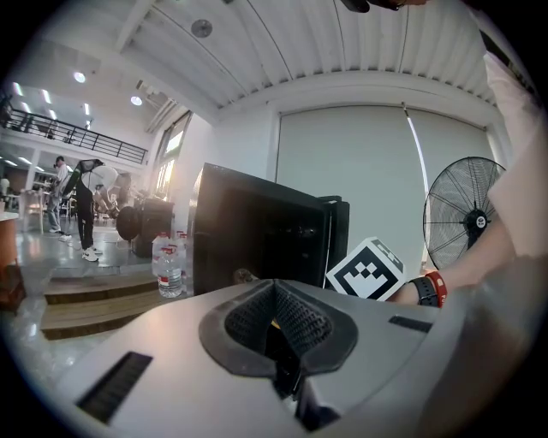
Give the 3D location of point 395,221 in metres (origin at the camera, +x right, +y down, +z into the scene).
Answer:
(1.307, 0.040, 1.113)

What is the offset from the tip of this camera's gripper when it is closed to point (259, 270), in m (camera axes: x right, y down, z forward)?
(-0.079, 0.209, 0.501)

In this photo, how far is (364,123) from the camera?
127.6 centimetres

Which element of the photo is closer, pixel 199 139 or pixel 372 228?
pixel 372 228

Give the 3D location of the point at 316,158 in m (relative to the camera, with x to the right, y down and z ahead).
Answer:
(0.532, -0.747, 1.528)

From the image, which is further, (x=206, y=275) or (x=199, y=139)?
(x=199, y=139)

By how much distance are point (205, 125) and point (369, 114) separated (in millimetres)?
3073

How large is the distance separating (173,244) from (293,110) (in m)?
2.534

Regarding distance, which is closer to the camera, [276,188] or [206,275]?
[206,275]

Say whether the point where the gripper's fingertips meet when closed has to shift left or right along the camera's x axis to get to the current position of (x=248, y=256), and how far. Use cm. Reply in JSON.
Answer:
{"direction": "left", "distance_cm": 12.5}

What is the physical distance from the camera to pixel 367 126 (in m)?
1.258

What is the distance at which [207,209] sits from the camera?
0.627 feet

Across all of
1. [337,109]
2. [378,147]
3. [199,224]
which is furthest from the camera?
[337,109]

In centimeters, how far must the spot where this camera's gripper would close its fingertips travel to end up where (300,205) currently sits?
24.5

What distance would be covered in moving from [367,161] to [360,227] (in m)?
0.791

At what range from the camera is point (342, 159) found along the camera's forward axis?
1395 millimetres

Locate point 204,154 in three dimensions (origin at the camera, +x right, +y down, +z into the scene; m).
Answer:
(-1.332, -1.201, 2.161)

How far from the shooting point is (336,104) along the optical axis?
1.415 metres

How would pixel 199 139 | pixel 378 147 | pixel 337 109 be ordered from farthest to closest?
pixel 199 139, pixel 337 109, pixel 378 147

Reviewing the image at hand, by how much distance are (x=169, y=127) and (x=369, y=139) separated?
816.2cm

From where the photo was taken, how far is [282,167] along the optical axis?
170.8 centimetres

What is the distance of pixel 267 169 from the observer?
5.104 ft

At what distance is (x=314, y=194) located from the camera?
1.511 meters

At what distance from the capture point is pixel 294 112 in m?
1.691

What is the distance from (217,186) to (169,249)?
146.3 cm

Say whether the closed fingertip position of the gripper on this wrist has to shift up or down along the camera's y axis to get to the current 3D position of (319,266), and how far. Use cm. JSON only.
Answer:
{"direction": "down", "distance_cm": 10.8}

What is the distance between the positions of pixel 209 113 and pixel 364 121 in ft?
8.288
